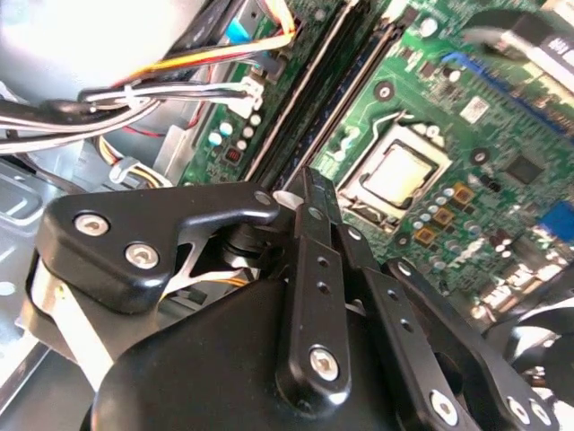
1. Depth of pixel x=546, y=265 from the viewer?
0.225 meters
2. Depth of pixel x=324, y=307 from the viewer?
0.079 meters
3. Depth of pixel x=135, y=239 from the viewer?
0.077 meters
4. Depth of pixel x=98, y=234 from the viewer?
0.073 meters
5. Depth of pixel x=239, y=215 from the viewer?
0.106 meters
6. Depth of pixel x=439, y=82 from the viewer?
0.203 meters
